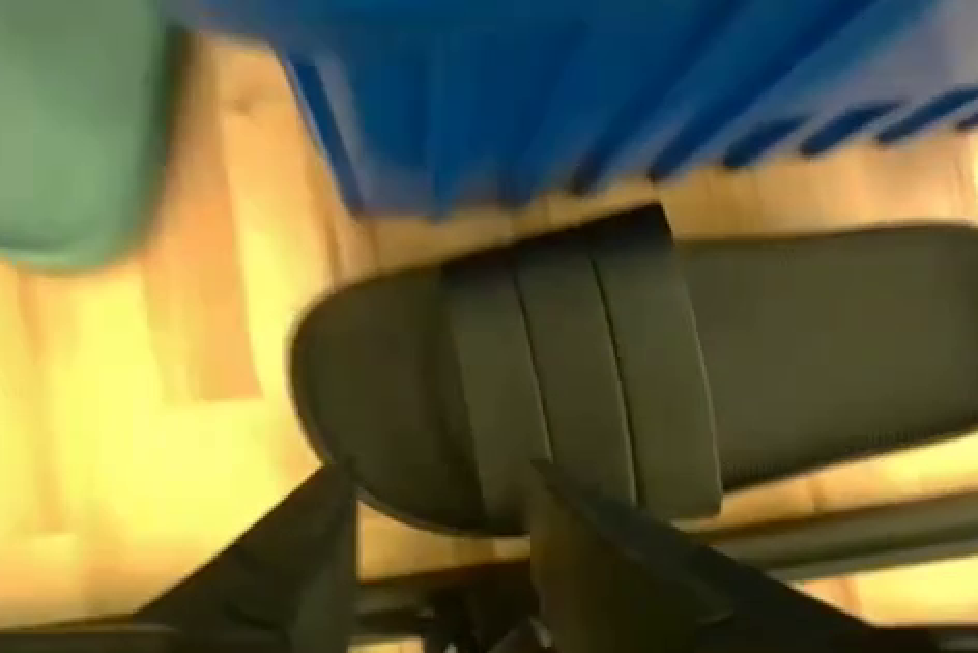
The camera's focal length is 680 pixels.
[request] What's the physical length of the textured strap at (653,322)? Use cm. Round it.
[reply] 10 cm.
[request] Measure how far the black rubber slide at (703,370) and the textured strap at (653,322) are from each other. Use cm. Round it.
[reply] 2 cm.
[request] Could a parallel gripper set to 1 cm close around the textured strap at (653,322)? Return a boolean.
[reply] False
